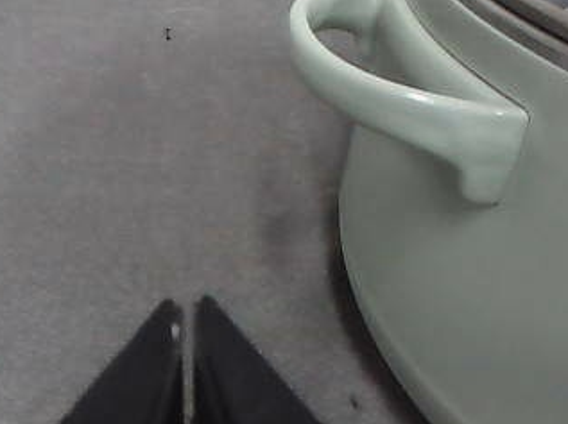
the surface at (x=156, y=43) range from camera	0.45 meters.
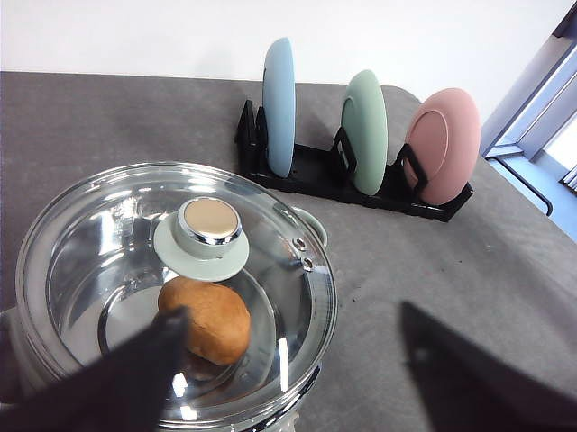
the surface at (x=296, y=88) range from camera	0.94 meters.
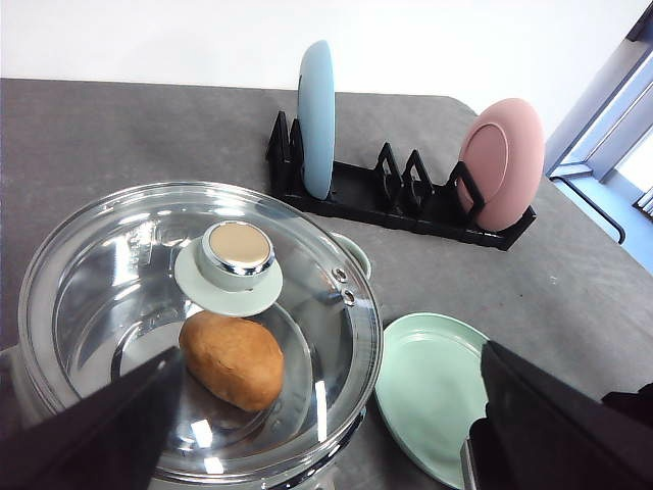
the surface at (x=536, y=95) range from camera	1.36 meters.
